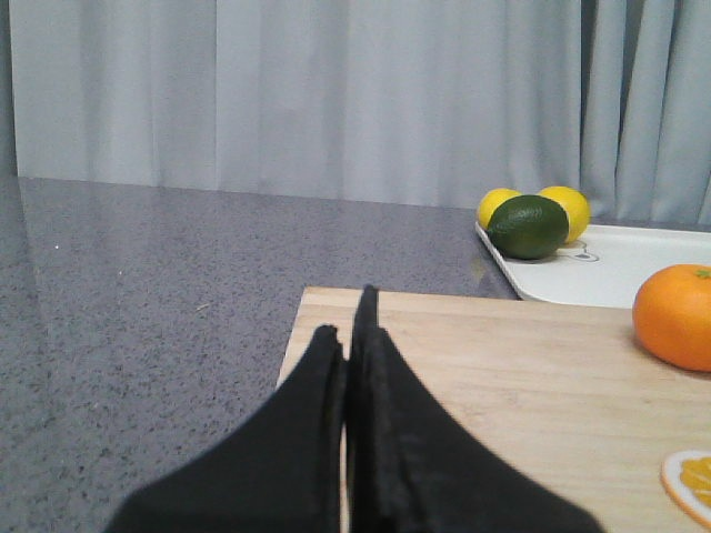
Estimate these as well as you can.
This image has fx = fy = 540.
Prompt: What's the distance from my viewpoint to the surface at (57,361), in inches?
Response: Measured from the camera, the surface at (57,361) is 13.1 inches away.

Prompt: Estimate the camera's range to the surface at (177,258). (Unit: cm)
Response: From where the picture was taken, the surface at (177,258) is about 52.4 centimeters away.

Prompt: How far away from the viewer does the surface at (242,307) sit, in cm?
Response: The z-distance from the camera to the surface at (242,307) is 42.6 centimeters.

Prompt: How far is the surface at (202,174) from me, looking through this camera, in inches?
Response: The surface at (202,174) sits 31.0 inches from the camera.

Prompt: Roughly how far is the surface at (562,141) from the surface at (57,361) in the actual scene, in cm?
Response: A straight line from the surface at (562,141) to the surface at (57,361) would be 66.1 centimeters long.

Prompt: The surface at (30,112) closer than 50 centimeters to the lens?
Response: No

